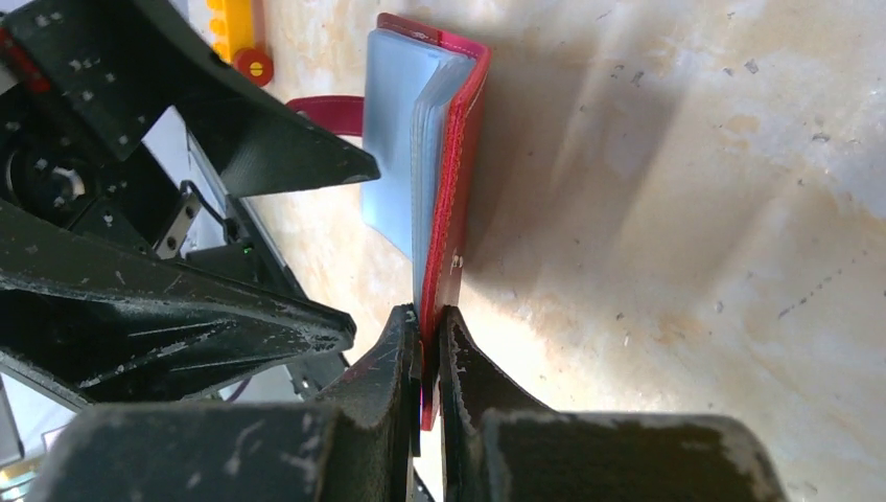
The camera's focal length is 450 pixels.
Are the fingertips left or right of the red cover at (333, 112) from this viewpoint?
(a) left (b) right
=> b
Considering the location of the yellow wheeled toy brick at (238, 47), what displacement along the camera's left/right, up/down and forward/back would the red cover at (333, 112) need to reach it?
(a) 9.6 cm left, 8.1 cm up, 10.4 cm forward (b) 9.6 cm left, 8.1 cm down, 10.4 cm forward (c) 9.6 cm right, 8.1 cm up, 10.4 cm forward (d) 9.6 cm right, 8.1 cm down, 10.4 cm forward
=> a
